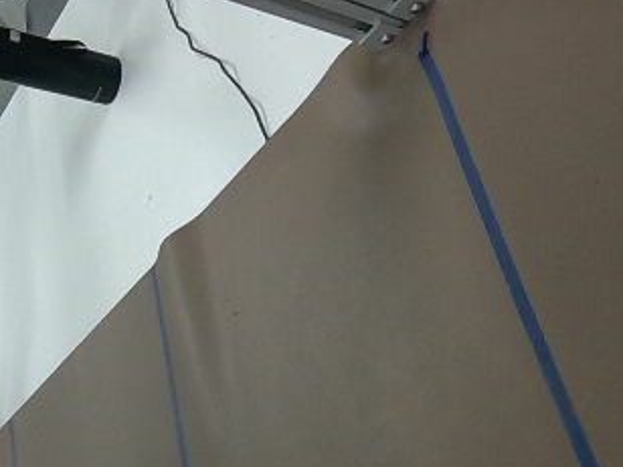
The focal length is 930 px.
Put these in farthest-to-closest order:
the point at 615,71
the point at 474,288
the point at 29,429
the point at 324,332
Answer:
1. the point at 29,429
2. the point at 324,332
3. the point at 474,288
4. the point at 615,71

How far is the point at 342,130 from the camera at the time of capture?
70.4 cm

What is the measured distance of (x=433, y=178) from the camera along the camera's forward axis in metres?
0.619

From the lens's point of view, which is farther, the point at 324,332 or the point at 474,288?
the point at 324,332

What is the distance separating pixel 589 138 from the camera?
52.6 centimetres

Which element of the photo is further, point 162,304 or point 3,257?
point 3,257

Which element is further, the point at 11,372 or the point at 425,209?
the point at 11,372

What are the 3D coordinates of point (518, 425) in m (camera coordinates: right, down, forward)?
(0.117, 0.109, 0.540)

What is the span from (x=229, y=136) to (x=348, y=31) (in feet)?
1.367

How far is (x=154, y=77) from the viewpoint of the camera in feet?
3.979

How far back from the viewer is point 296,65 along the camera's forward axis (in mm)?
958

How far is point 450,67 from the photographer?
2.032 ft

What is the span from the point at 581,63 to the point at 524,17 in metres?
0.056

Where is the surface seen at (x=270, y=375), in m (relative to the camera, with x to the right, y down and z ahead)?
(-0.033, 0.112, 0.740)

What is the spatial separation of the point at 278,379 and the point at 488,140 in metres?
0.261

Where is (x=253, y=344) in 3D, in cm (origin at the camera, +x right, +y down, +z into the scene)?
(-4.7, 9.1, 76.3)

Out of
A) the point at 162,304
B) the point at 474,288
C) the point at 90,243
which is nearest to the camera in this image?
the point at 474,288

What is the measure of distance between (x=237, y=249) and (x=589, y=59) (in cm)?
36.4

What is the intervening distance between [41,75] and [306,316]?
27.37 inches

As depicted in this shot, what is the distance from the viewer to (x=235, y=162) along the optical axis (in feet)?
3.371

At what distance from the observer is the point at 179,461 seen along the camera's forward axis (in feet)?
2.737

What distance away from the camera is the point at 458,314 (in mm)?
588

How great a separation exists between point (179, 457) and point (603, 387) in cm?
44.8
